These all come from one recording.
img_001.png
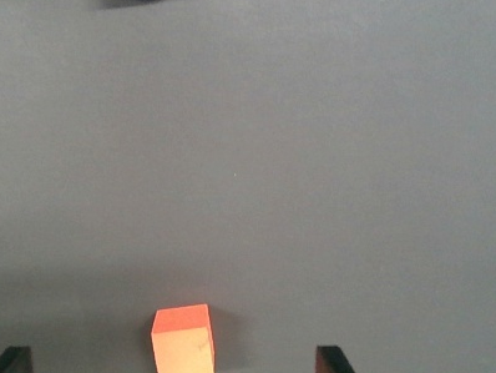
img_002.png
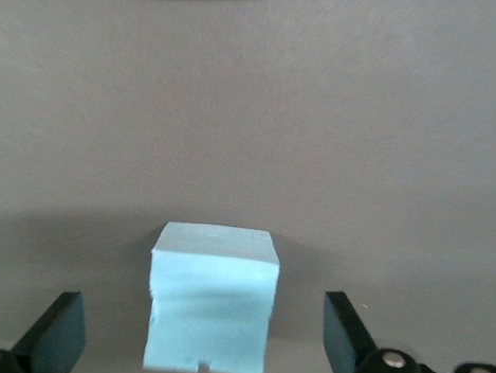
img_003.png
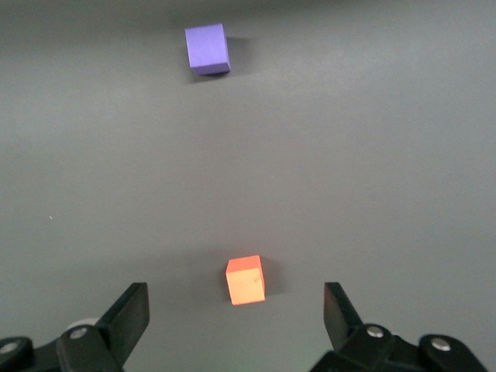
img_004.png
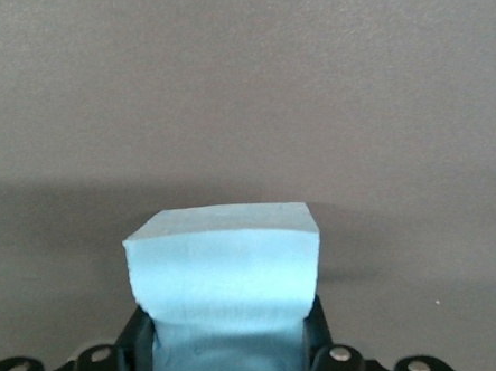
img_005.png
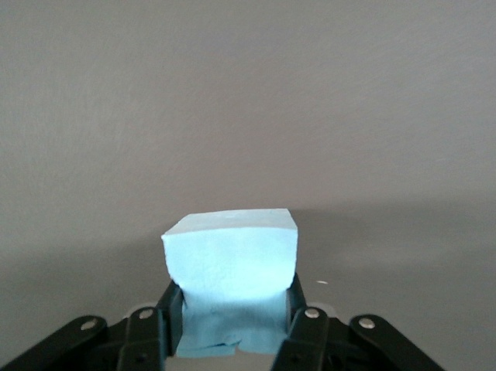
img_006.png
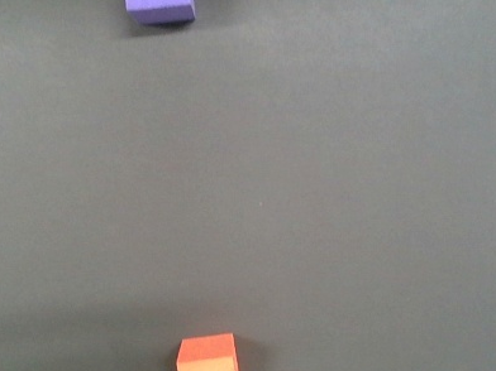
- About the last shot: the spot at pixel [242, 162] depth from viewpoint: 54.5 cm.
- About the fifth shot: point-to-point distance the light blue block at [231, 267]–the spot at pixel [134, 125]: 13.2 cm.
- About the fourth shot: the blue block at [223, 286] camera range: 14.1 cm.
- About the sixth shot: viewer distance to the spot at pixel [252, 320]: 56.3 cm.
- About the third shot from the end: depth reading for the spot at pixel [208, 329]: 14.5 cm.
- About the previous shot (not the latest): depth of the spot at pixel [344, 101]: 21.6 cm.
